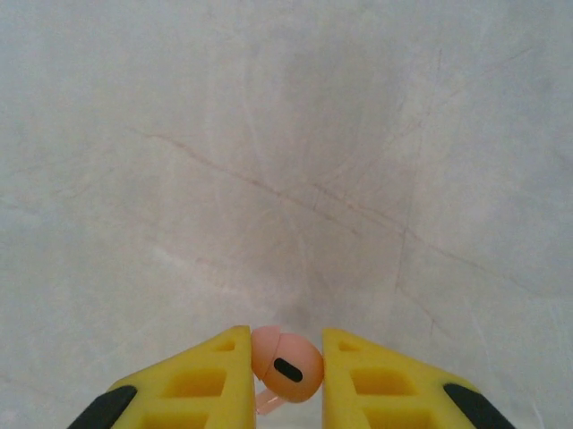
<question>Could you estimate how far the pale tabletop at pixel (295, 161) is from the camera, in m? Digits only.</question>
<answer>0.097</answer>
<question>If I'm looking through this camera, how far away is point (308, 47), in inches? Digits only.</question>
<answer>3.4</answer>
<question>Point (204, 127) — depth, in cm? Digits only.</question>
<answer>9.7</answer>
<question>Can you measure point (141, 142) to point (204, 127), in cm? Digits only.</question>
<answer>2.0</answer>
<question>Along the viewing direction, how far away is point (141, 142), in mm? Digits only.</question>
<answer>101</answer>
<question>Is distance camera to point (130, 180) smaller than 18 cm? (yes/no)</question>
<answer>yes</answer>
